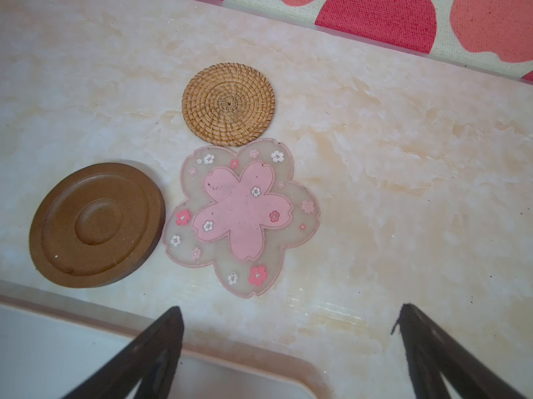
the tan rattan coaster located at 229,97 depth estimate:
10.6 inches
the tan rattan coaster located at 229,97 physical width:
4.2 inches
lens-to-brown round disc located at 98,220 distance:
8.4 inches
